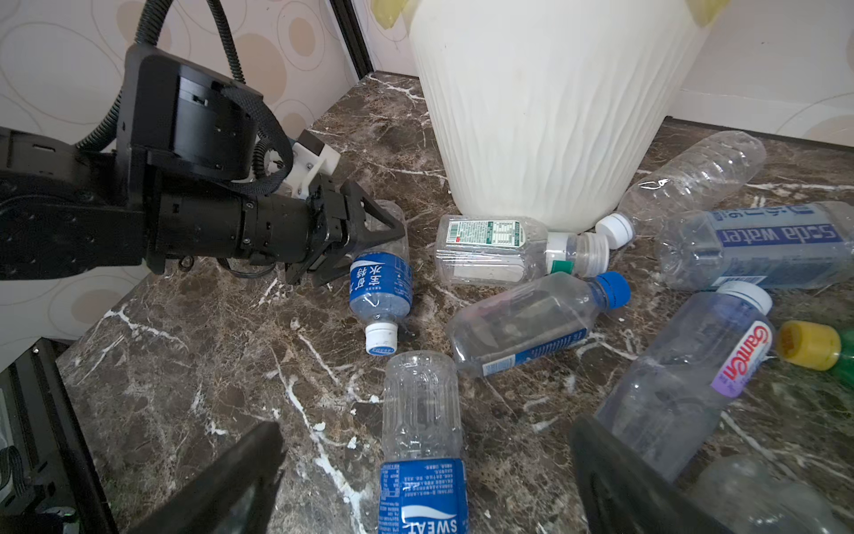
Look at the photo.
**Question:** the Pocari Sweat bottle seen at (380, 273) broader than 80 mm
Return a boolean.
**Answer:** false

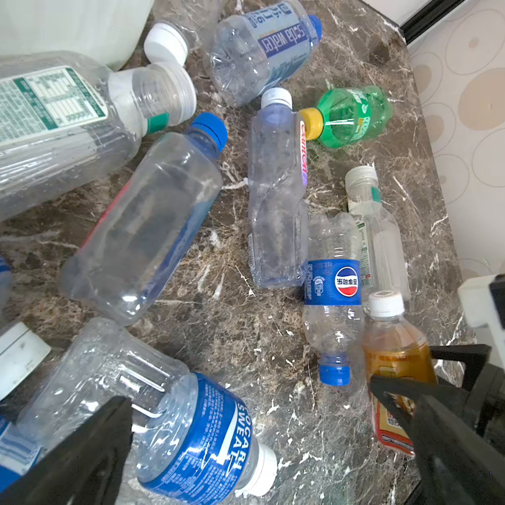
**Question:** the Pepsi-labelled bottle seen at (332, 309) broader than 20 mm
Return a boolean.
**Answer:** true

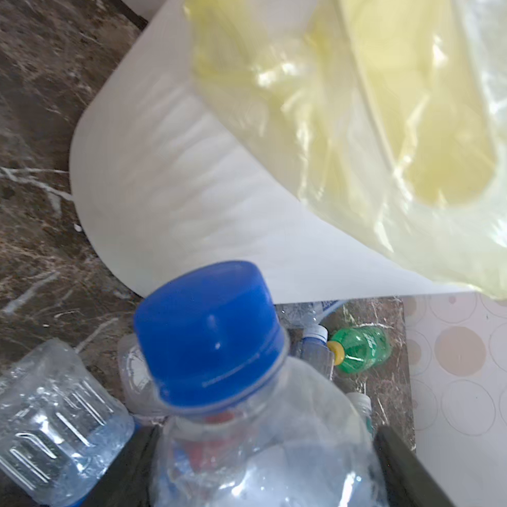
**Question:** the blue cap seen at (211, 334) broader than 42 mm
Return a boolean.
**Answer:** false

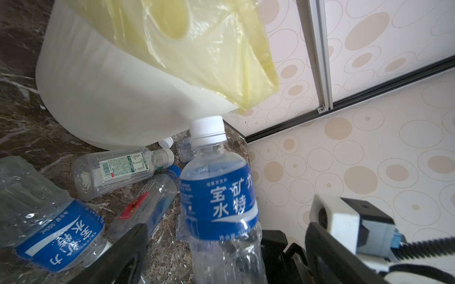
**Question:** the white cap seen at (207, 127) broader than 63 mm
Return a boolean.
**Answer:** false

